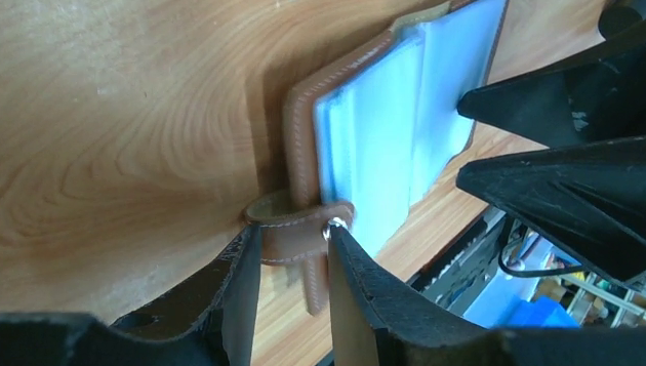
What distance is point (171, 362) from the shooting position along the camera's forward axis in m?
0.043

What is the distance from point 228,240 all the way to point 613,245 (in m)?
0.158

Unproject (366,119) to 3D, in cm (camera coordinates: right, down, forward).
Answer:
(1.5, -2.3, 15.8)

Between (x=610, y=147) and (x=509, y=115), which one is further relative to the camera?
(x=509, y=115)

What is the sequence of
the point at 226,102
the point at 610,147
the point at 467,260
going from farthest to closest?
the point at 467,260 → the point at 610,147 → the point at 226,102

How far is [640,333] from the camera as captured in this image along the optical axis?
0.114ft

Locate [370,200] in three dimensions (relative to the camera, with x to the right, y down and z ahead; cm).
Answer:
(1.9, 0.7, 18.5)

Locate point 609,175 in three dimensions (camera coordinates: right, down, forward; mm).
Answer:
(107, -3, 170)

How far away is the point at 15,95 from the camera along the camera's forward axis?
0.276 feet

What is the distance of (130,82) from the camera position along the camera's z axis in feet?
0.333

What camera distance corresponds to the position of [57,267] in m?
0.106

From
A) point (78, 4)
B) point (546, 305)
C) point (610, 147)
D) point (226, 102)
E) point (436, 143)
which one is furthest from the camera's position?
point (546, 305)

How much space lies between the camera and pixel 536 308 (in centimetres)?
81.7

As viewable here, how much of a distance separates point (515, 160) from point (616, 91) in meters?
0.075

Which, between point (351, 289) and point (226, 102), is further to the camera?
point (226, 102)

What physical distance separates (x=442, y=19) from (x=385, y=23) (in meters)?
0.029

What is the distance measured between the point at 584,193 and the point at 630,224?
0.84 inches

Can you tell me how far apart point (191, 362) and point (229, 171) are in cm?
9.4

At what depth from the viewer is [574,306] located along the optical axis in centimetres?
503.3

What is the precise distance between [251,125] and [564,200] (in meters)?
0.132

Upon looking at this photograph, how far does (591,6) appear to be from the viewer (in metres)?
0.381

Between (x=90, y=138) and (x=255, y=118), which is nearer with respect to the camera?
(x=90, y=138)

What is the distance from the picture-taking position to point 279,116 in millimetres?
145
